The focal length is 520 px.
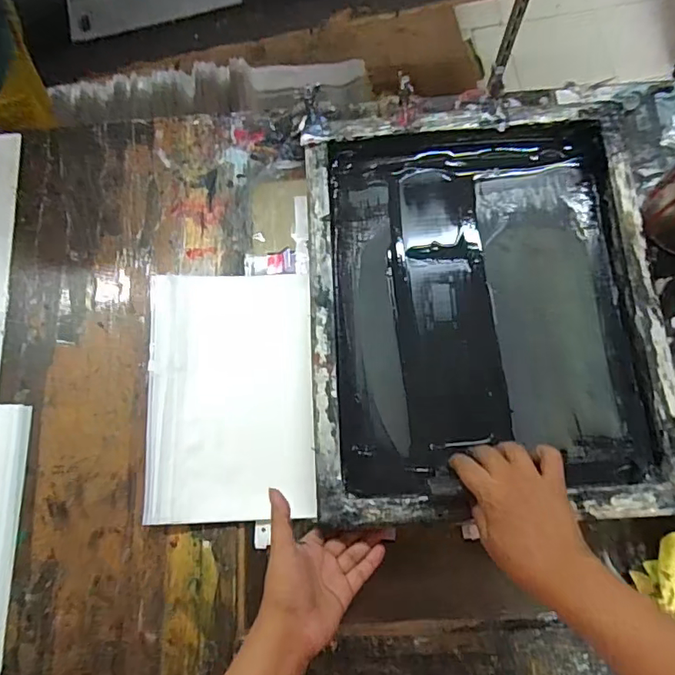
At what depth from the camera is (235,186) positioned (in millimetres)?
723

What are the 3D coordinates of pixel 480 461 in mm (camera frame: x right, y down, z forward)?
(138, 120, 492)

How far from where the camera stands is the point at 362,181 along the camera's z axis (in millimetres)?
698

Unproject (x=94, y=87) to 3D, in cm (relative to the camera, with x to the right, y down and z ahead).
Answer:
(-77.7, -80.0, 171.1)

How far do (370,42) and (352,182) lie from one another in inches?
48.90

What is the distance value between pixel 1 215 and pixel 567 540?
802 mm

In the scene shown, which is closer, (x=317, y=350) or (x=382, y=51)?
(x=317, y=350)

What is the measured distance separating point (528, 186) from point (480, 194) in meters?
0.06

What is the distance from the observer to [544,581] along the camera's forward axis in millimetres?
405

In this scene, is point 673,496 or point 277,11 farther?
point 277,11

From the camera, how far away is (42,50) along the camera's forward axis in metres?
1.23

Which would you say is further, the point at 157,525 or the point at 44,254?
the point at 44,254

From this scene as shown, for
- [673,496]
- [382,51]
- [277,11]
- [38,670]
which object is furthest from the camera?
[382,51]

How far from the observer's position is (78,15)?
1.29m

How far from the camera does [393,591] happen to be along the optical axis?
2.831ft

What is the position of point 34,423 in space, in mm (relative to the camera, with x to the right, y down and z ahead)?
(-373, 108, 647)

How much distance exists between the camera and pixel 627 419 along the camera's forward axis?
0.58 meters

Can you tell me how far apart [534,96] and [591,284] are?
0.941ft

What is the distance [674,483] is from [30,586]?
2.360ft

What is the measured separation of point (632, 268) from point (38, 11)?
1416 mm

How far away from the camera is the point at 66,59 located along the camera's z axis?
1.25m

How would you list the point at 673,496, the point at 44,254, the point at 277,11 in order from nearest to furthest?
1. the point at 673,496
2. the point at 44,254
3. the point at 277,11

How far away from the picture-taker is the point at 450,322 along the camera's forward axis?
2.071 ft
